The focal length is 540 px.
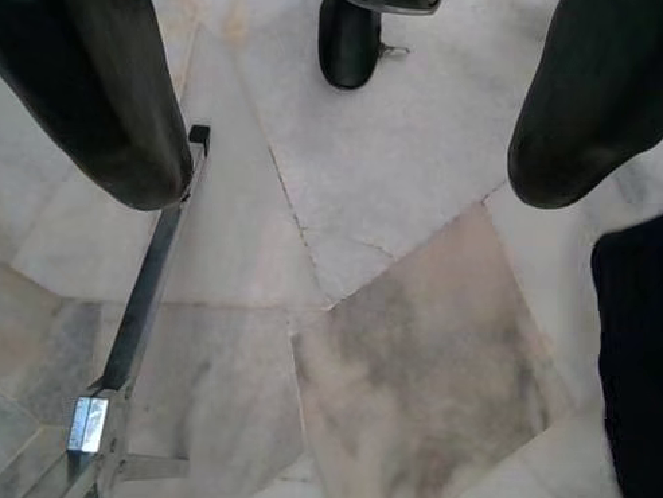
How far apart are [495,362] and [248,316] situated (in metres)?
0.317

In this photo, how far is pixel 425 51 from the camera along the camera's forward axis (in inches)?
24.60

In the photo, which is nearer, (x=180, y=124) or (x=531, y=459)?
(x=180, y=124)

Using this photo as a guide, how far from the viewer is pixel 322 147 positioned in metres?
0.635

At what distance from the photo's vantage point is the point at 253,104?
62.4cm

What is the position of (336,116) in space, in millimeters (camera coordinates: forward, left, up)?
(631, -6, 157)

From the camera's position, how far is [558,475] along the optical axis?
27.83 inches

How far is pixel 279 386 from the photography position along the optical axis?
0.672 metres

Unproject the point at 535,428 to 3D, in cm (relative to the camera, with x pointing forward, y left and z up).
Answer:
(69.6, -26.6, -23.4)

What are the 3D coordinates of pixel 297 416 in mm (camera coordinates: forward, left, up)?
(678, 42, -210)

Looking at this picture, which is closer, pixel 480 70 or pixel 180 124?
pixel 180 124

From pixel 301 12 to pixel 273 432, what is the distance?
0.510 metres

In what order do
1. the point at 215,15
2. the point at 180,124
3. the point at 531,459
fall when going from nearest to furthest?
1. the point at 180,124
2. the point at 215,15
3. the point at 531,459

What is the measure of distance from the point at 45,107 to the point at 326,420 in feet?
2.143

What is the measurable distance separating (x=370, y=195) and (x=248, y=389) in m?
0.283

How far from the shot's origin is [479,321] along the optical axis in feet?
2.206

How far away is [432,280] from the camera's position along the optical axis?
66.3 centimetres

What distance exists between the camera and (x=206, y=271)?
25.49 inches

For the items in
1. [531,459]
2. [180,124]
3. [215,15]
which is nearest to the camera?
[180,124]

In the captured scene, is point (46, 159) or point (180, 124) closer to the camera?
point (180, 124)

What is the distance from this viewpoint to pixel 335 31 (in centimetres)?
56.5

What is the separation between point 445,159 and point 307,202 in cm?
17.5

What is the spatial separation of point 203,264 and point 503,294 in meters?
0.371
